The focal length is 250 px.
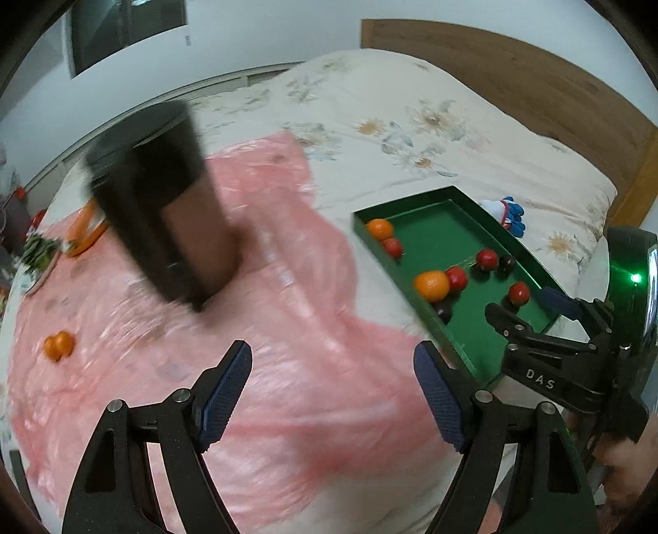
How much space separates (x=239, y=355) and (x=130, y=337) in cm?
27.4

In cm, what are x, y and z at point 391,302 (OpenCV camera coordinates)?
(7.4, 3.1, 29.9)

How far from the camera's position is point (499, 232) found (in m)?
0.35

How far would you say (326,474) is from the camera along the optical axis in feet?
0.56

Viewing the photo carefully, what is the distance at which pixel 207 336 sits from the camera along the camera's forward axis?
0.26 meters

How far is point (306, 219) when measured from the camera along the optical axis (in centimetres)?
31.0

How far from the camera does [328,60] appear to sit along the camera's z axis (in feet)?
2.64

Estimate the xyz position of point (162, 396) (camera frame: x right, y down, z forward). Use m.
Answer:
(-0.181, 0.129, 0.205)

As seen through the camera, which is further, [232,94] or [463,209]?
[232,94]

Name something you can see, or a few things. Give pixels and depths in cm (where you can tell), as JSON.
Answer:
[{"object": "pink plastic sheet", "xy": [288, 369], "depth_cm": 23.6}, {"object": "small orange", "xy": [60, 346]}, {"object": "dark brown box", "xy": [165, 213], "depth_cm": 19.8}]

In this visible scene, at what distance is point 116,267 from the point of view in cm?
32.2

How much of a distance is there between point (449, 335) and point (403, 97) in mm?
724

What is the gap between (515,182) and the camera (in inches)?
17.38

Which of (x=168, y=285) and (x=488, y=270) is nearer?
(x=168, y=285)

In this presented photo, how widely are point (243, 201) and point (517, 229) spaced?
19.06 inches

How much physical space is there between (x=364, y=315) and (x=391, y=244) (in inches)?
4.22

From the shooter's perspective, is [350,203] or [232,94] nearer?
[350,203]

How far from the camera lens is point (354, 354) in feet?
0.82
